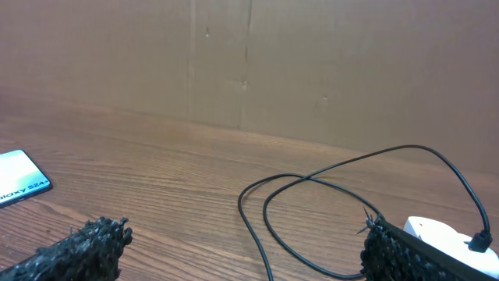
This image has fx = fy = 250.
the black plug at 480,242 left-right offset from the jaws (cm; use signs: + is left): -25
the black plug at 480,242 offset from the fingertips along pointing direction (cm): 13
